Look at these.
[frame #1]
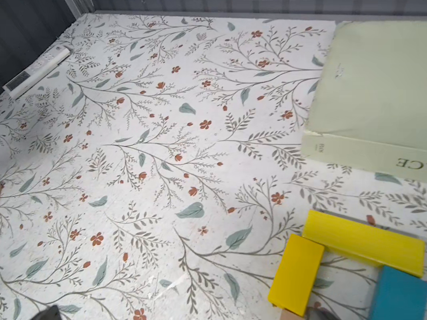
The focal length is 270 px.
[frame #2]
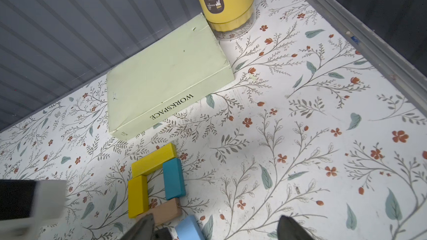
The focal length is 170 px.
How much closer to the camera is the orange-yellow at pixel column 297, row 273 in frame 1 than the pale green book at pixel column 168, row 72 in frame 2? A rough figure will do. 0.11 metres
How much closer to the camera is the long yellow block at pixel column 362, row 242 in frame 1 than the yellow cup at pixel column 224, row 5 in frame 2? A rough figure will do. 0.08 metres
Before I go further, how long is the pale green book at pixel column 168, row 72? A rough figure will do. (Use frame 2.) 0.27 metres
